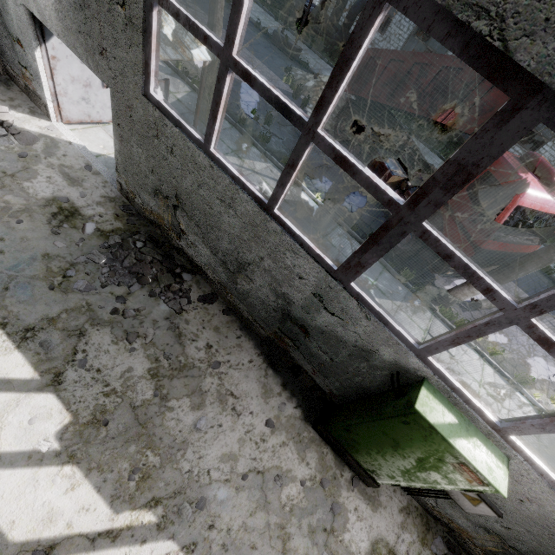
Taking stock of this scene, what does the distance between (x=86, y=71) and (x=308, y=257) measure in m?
6.73

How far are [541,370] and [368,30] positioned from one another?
38.7 feet

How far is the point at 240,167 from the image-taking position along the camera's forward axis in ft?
28.2

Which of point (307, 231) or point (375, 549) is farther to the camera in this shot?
point (307, 231)

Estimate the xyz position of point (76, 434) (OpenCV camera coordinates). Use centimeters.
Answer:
(-279, 219, 386)

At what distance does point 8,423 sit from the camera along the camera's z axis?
3.66 m

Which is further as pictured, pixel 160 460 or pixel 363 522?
pixel 363 522

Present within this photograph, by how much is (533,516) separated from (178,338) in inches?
227

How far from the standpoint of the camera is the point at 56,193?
5.63 metres

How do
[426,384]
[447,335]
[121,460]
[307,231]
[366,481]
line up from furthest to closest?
[307,231], [366,481], [121,460], [426,384], [447,335]

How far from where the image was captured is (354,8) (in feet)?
54.4

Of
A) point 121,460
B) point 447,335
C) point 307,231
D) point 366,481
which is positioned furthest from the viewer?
point 307,231

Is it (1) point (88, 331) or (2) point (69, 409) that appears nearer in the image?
(2) point (69, 409)

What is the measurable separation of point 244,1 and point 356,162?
1.88 m

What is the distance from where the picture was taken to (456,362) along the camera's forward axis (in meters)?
7.80

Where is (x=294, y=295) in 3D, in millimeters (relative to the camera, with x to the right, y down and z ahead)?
(265, 279, 4355)

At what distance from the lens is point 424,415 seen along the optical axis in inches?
129

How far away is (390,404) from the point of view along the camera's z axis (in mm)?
3758

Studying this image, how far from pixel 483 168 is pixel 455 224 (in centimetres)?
611

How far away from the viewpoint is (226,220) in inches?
175

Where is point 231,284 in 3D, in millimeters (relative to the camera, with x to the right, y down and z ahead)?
(-872, 141, 5316)

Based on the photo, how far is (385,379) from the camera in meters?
4.07

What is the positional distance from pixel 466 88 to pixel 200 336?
916 cm
